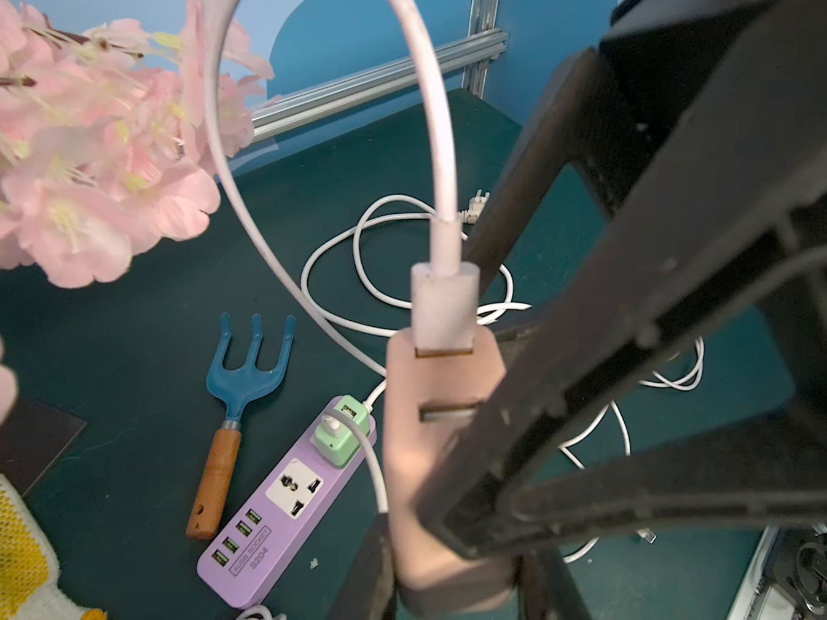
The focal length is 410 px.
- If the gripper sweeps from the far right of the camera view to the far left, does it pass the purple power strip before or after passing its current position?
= after
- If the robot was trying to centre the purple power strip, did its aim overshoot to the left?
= no
